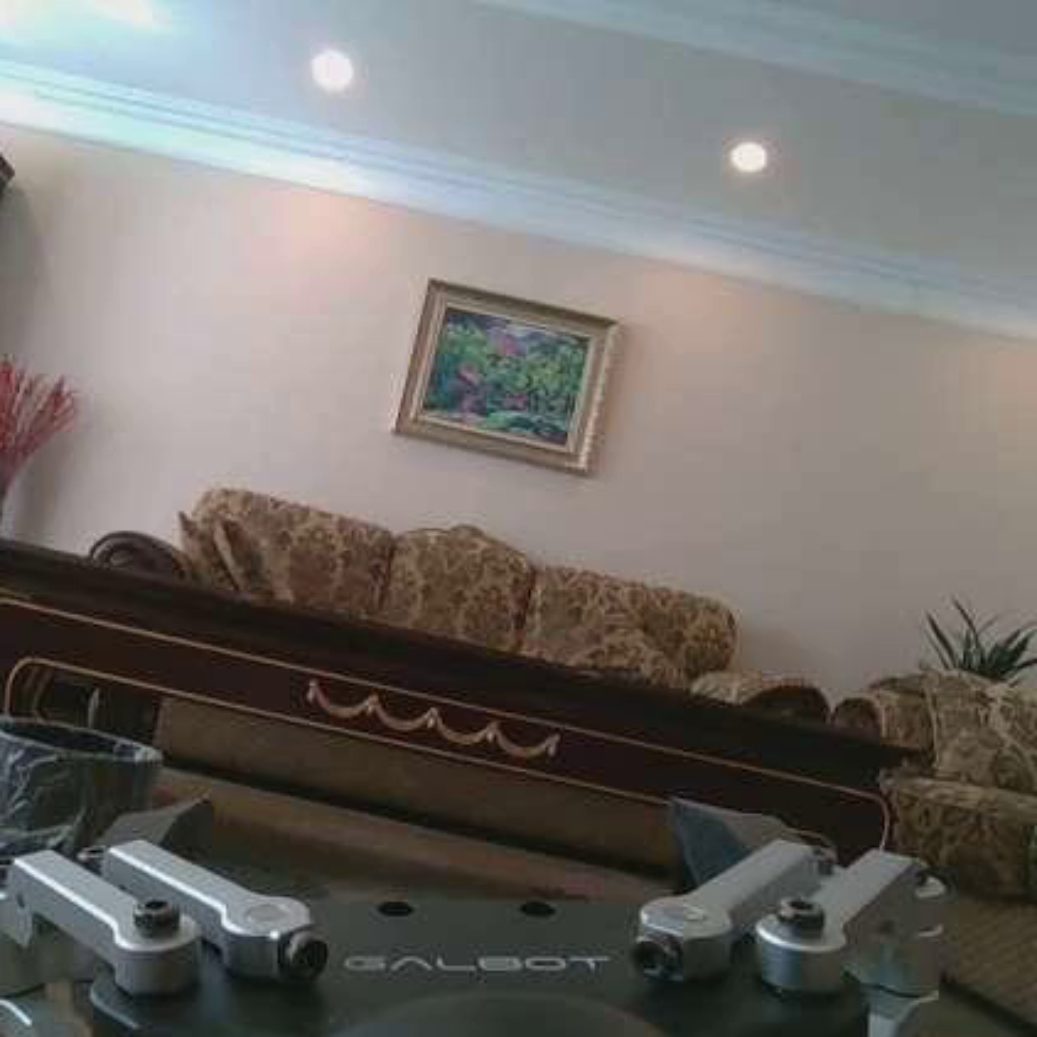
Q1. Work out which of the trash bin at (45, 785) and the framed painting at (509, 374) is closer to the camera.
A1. The trash bin.

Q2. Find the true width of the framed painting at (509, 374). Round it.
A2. 77 centimeters.

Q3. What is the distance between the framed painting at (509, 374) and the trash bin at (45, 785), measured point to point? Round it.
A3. 311 centimeters.

